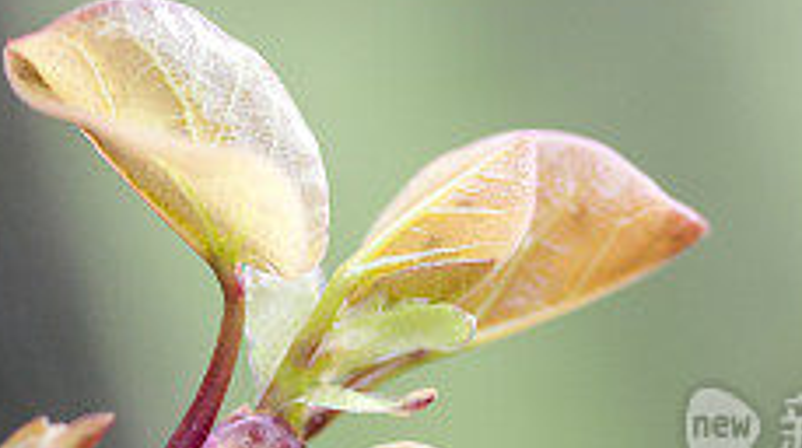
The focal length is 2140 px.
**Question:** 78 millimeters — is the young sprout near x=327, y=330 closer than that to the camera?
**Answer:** no

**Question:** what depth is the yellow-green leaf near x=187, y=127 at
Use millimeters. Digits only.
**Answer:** 126

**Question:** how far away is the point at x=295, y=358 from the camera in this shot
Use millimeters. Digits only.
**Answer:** 134

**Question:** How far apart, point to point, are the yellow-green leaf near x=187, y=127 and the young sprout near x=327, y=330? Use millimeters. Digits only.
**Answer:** 16

